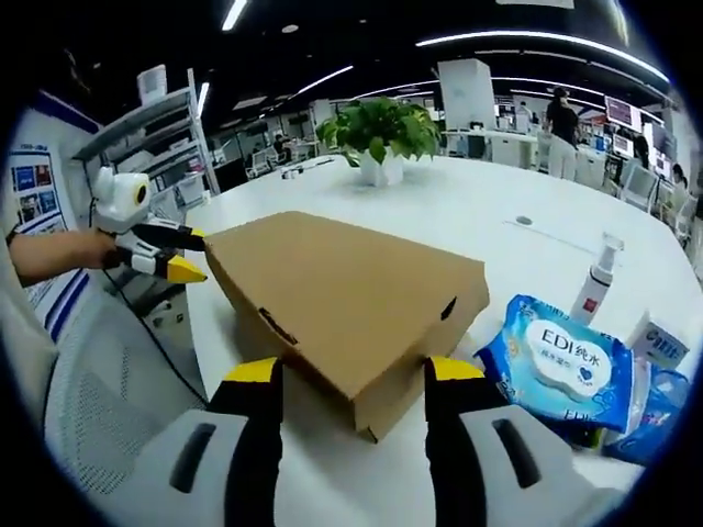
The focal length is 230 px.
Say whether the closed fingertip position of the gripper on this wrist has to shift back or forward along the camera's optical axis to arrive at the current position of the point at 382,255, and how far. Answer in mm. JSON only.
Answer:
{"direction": "forward", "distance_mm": 42}

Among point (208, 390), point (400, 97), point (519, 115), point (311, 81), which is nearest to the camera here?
point (208, 390)

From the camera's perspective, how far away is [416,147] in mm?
617

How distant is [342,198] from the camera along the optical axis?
66.3 cm

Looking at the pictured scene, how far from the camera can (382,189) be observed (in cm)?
67.0

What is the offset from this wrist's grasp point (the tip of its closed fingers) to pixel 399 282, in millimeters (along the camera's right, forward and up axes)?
(17, 9, 41)

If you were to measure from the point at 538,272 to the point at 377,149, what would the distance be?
1.542 ft

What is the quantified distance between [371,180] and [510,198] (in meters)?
0.429

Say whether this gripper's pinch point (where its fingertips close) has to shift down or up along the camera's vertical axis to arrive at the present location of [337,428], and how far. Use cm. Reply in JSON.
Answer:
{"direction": "down", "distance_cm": 8.9}

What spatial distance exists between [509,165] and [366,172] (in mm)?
2637

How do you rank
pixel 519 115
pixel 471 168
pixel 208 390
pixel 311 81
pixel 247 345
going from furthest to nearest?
pixel 311 81 → pixel 519 115 → pixel 471 168 → pixel 247 345 → pixel 208 390

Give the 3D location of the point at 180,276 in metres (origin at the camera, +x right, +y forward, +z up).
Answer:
(-0.190, 0.204, -0.018)

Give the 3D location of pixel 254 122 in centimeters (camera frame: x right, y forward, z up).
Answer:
(-286.8, 544.8, 400.1)

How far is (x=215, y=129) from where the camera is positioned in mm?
5013

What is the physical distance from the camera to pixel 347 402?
0.252 ft

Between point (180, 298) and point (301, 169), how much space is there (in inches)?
65.60

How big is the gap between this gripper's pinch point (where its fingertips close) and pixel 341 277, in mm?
51

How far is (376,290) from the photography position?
0.430ft

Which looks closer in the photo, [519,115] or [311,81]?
[519,115]

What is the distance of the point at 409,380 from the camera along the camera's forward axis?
0.346 ft

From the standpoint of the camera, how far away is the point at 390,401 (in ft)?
0.328

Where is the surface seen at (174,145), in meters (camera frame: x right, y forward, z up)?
(-2.592, 2.299, 1.657)

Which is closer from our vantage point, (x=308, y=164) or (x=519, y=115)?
(x=308, y=164)

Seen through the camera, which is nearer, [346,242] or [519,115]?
[346,242]

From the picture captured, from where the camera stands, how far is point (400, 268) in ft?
0.494

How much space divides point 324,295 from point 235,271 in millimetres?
88

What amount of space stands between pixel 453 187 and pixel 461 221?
234 mm
